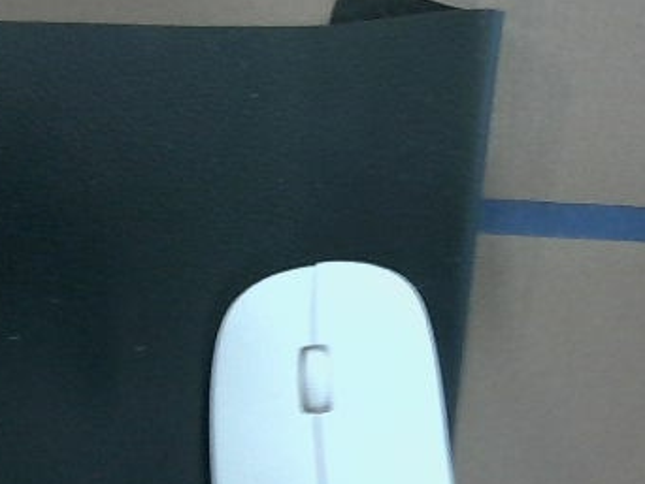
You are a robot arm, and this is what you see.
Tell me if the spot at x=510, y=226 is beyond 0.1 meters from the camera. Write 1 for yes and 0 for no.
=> 1
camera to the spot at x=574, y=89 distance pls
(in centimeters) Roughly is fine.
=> 24 centimeters or so.
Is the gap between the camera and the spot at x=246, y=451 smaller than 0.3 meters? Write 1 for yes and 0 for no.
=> 1
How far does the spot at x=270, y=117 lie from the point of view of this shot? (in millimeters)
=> 235 millimeters.
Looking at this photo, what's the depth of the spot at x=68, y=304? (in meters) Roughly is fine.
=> It's 0.23 meters away.
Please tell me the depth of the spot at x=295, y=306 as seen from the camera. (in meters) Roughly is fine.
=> 0.23 meters from the camera.
